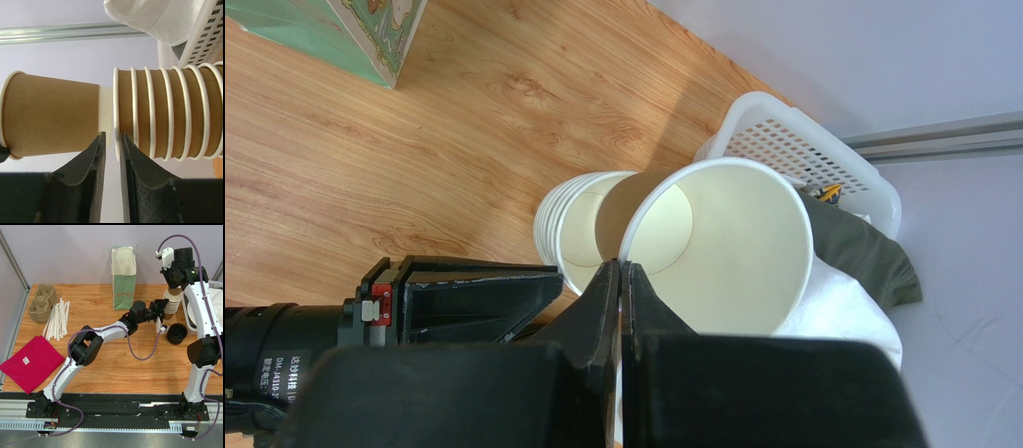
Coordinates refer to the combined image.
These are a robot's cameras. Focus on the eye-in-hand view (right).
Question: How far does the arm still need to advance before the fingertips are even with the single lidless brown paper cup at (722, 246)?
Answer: Approximately 0.040 m

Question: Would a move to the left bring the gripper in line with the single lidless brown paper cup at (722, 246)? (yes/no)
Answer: No

